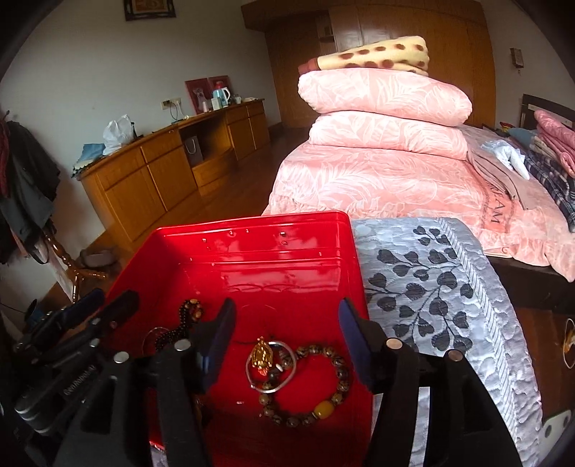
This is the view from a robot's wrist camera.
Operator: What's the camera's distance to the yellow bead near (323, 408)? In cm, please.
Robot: 13
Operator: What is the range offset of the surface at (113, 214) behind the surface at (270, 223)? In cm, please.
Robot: 87
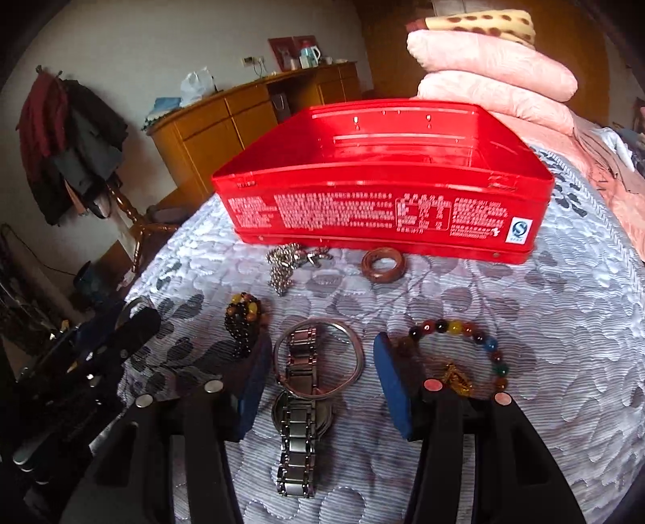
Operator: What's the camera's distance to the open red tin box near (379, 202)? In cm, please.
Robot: 14
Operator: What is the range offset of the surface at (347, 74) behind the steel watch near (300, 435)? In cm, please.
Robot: 192
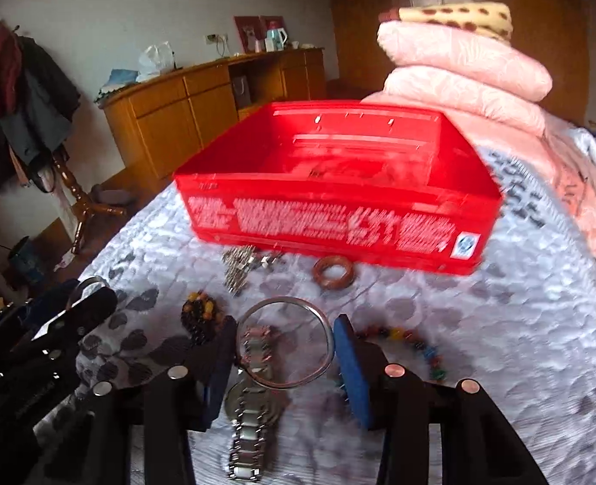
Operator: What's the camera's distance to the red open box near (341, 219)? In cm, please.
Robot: 17
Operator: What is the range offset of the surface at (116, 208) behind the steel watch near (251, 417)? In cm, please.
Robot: 107
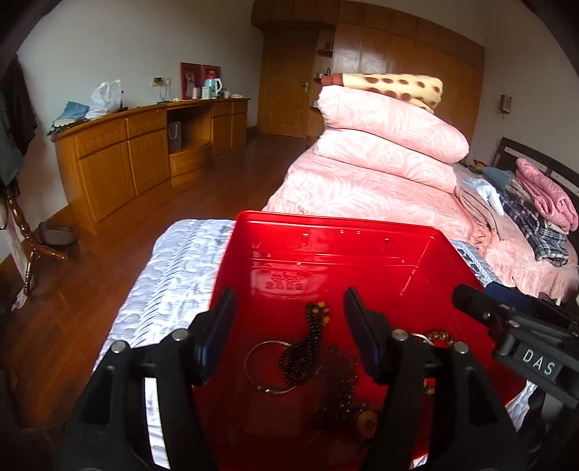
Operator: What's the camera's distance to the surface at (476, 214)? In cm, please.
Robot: 65
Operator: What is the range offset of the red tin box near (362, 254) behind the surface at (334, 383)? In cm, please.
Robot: 12
